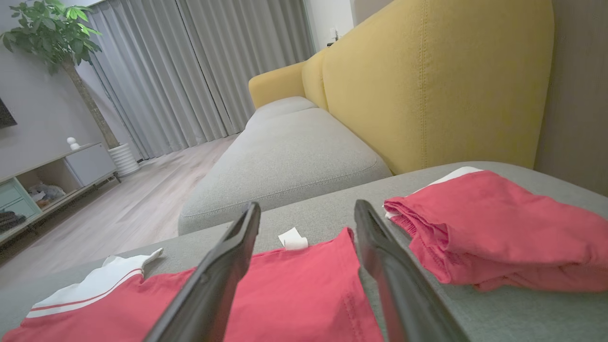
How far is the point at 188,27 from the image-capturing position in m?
2.960

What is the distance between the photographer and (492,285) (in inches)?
6.62

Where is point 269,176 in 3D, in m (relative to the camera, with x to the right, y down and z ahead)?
(-0.089, -0.034, 0.585)

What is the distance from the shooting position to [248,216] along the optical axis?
9.8 centimetres

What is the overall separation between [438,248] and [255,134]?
984 millimetres

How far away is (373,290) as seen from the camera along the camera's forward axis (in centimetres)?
19.8

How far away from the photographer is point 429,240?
0.618 ft

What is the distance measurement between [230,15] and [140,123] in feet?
6.441

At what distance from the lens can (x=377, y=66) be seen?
589mm

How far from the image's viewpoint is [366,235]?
0.291 ft

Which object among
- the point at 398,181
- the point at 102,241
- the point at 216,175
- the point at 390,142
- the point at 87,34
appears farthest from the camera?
the point at 87,34

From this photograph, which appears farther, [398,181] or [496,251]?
[398,181]

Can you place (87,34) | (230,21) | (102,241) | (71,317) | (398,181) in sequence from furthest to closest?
(230,21)
(87,34)
(102,241)
(398,181)
(71,317)

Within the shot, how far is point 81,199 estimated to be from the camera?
2.419 metres

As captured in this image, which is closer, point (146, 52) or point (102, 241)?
point (102, 241)

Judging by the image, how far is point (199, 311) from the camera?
0.060 m

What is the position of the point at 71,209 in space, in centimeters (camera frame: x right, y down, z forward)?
(-222.6, 18.9, 215.3)

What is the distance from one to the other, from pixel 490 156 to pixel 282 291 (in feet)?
1.790

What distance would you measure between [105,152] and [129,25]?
69.05 inches

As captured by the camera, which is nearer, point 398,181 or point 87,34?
point 398,181

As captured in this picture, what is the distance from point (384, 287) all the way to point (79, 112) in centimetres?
381.2

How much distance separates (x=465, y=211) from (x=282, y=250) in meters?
0.183

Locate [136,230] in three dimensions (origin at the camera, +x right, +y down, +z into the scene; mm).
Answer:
(-999, 241, 1365)
